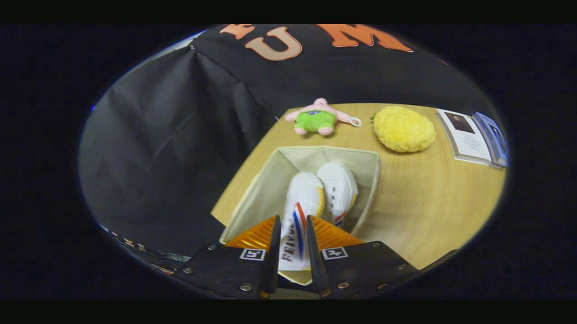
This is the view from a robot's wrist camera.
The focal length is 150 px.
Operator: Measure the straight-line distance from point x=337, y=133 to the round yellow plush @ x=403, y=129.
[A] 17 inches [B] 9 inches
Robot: B
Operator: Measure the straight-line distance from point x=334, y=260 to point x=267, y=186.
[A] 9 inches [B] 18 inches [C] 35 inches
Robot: A
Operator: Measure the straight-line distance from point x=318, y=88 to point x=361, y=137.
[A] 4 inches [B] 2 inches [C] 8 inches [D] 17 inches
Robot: D
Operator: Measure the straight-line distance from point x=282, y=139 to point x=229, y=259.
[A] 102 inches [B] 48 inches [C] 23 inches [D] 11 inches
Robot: C
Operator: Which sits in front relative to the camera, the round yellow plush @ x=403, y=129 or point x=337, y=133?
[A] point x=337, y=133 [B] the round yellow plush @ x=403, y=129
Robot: B
